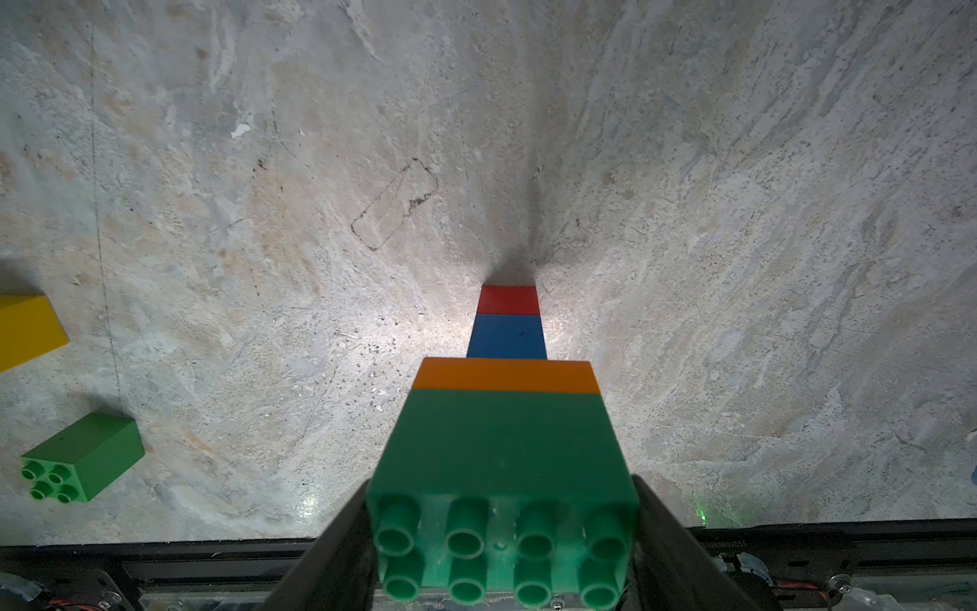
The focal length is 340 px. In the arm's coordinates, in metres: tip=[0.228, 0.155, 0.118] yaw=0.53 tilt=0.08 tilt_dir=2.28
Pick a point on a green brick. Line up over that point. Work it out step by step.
Green brick: at (505, 449)
Going straight down, the gripper lands at: (499, 497)
Offset right in the picture: about 0.001 m
Offset up in the picture: about 0.018 m
Picture right, in the arm's axes = (cos(yaw), sin(yaw)) = (cos(0.53), sin(0.53)) = (0.863, 0.506)
Picture up, in the arm's axes = (-sin(yaw), cos(yaw)) = (-0.506, 0.863)
Move = offset right * picture right + offset up * picture up = 0.001 * (0.863, 0.506) + 0.018 * (-0.506, 0.863) = (-0.008, 0.016) m
Target = tip + move = (0.228, 0.155) + (-0.008, 0.016) = (0.220, 0.171) m
Length of the move = sqrt((-0.008)^2 + 0.016^2) = 0.018 m
Already lined up (within 0.02 m)? 0.018 < 0.02, so yes
